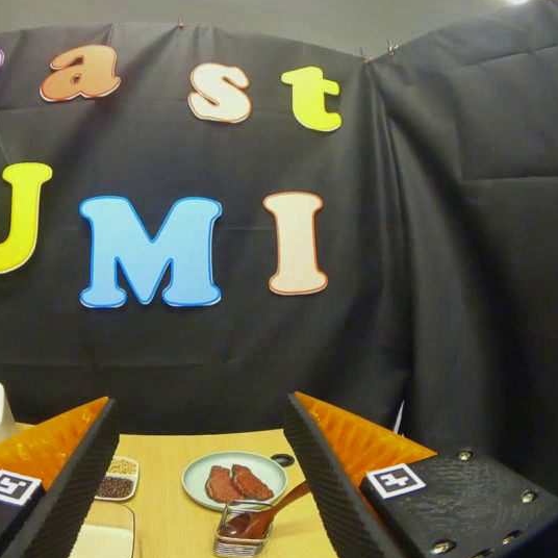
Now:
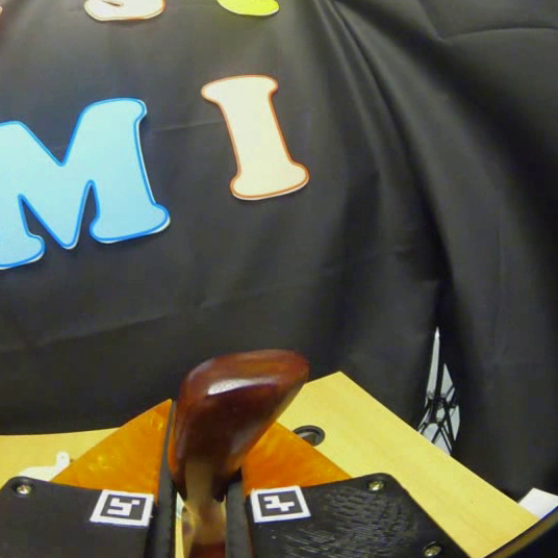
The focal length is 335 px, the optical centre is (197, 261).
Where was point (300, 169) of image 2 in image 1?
[322, 276]
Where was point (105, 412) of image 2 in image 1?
[134, 424]
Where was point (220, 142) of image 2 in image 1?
[269, 245]
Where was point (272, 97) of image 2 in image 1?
[315, 214]
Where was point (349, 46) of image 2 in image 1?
[389, 170]
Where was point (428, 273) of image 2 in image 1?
[401, 365]
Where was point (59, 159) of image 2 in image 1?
[151, 237]
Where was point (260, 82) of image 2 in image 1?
[310, 200]
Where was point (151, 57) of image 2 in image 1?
[232, 160]
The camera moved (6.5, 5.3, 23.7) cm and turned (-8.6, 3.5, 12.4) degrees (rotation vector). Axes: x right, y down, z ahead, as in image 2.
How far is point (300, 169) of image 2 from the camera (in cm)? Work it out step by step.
Match in image 1: (322, 276)
Lens distortion: too large to triangulate
Depth by eye ≈ 63.2 cm
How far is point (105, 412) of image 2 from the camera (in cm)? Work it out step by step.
Match in image 1: (134, 424)
Lens distortion: too large to triangulate
Depth by eye ≈ 59.5 cm
